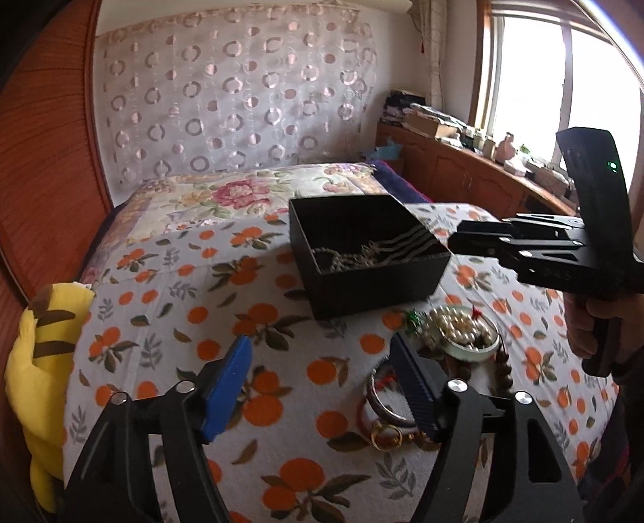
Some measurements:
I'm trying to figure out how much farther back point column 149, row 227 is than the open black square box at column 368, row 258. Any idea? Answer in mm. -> The difference in camera distance, point column 149, row 227 minus the open black square box at column 368, row 258, is 476 mm.
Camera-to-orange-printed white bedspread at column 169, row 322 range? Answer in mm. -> Seen from the camera, the orange-printed white bedspread at column 169, row 322 lies at a depth of 198 mm.
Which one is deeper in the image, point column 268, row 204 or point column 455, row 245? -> Depth comparison of point column 455, row 245 and point column 268, row 204: the farther is point column 268, row 204.
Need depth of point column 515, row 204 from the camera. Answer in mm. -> The distance between the lens and point column 515, row 204 is 1006 mm.
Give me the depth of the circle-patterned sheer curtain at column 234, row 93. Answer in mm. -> Relative to the camera, the circle-patterned sheer curtain at column 234, row 93 sits at a depth of 1434 mm.
